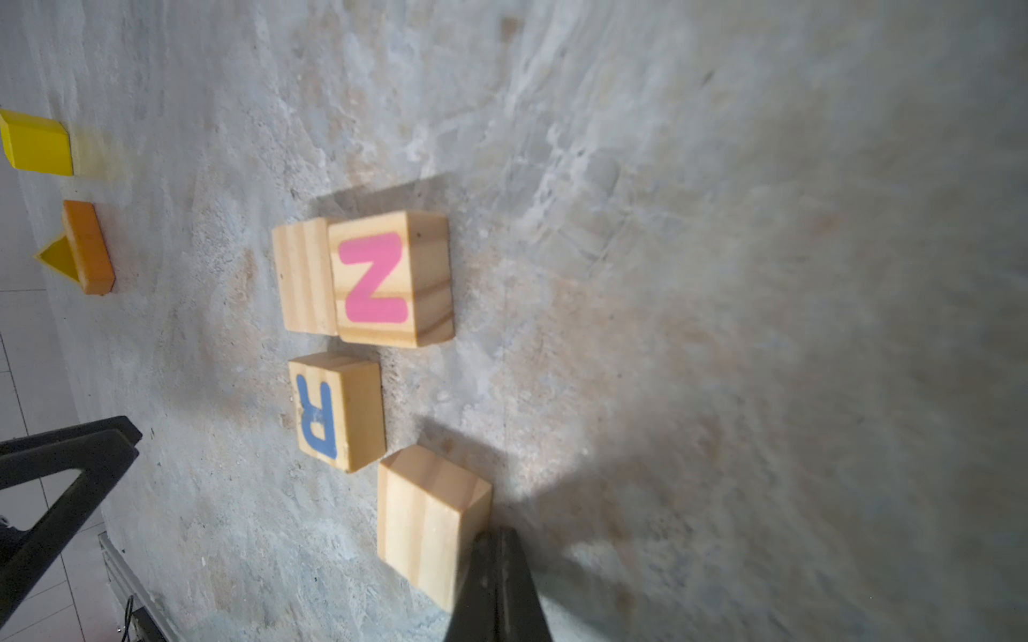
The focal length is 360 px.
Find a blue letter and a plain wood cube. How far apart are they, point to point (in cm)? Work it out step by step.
Blue letter: at (316, 415), depth: about 11.4 cm
Plain wood cube: at (433, 498), depth: about 9.1 cm
Offset across the image: about 4.4 cm
Depth offset = 11.4 - 9.1 = 2.3 cm
Straight-line distance = sqrt(offset across the image^2 + depth offset^2) = sqrt(4.4^2 + 2.3^2) = 5.0 cm
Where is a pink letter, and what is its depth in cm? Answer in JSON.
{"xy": [380, 250], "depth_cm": 8.6}
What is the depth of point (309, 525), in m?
0.161
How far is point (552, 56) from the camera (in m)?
0.070
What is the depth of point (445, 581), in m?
0.094
